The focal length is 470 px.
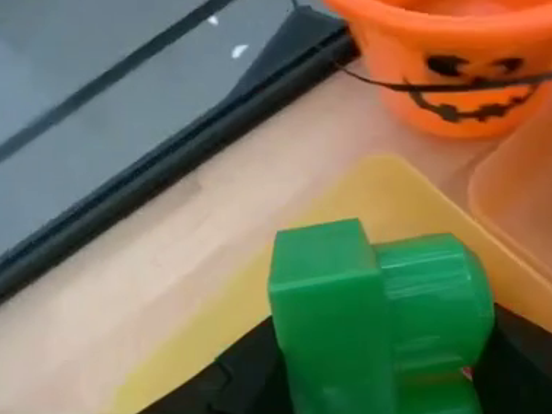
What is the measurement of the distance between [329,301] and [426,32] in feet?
0.425

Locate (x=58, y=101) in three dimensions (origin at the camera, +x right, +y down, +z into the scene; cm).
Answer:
(-67.2, -32.9, 159.6)

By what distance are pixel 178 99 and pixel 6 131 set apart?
60.2cm

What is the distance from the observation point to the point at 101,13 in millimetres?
1691

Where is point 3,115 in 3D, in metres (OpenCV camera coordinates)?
(-0.863, -0.289, 1.650)

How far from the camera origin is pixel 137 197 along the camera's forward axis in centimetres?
34.3

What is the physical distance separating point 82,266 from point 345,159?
19.8 centimetres

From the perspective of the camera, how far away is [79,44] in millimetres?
1669

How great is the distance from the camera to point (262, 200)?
0.319 m

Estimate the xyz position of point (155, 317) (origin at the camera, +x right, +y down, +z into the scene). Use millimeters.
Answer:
(-77, 71, 314)

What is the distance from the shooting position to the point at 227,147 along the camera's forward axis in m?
0.345

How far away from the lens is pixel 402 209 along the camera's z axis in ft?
0.770

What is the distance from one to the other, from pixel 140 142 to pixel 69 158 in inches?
9.22

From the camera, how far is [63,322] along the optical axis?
13.22 inches

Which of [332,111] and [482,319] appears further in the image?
[332,111]

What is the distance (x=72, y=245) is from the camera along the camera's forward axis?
0.347 metres

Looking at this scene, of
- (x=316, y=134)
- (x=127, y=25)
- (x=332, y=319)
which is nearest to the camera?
(x=332, y=319)

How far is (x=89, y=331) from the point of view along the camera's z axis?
326mm

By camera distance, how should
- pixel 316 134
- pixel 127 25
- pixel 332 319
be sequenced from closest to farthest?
pixel 332 319
pixel 316 134
pixel 127 25

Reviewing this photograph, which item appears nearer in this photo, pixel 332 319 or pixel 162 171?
pixel 332 319

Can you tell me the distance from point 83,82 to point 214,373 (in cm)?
168.5

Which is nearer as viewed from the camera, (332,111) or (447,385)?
(447,385)

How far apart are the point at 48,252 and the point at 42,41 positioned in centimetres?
163.5
